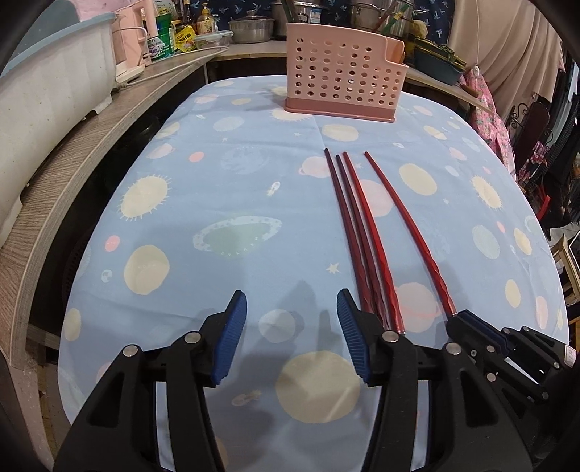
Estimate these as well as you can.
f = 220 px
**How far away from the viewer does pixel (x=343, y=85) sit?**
Its depth is about 26.7 centimeters.

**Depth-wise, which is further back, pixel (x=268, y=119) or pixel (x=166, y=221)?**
That would be pixel (x=268, y=119).

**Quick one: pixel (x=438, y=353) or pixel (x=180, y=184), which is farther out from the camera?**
Pixel (x=180, y=184) is further away.

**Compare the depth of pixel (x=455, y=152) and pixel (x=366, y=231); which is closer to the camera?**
Pixel (x=366, y=231), by the look of it.

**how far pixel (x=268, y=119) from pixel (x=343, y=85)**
It's about 12.4 centimeters.

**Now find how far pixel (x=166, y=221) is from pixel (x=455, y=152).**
Best guess: 42.6 centimeters.

